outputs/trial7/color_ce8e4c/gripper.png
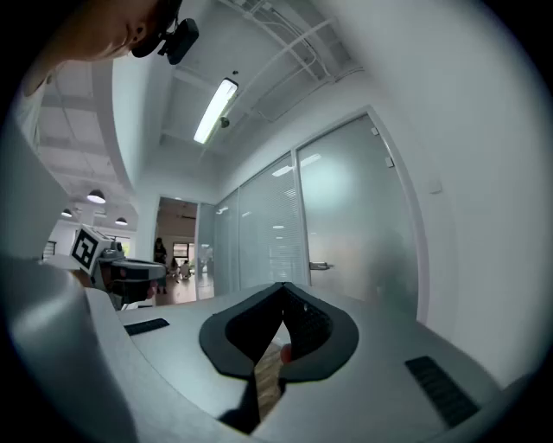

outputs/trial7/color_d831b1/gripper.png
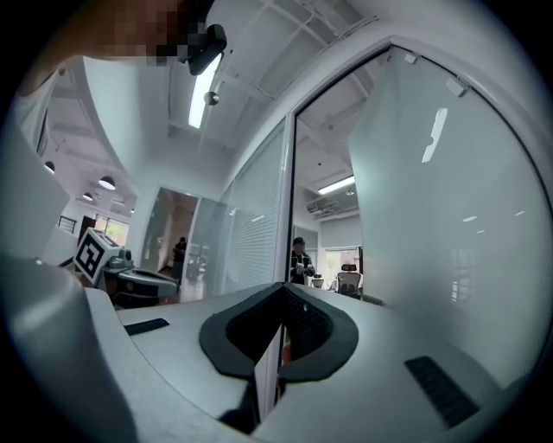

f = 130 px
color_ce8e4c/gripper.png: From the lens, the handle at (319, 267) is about 1.04 m away.
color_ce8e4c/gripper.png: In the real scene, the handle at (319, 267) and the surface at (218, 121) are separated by 2.10 m, point to point.
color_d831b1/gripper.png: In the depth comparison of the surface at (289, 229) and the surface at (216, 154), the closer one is the surface at (289, 229).
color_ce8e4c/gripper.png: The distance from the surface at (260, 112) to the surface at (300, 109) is 0.71 m.
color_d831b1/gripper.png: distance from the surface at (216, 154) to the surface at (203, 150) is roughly 0.31 m
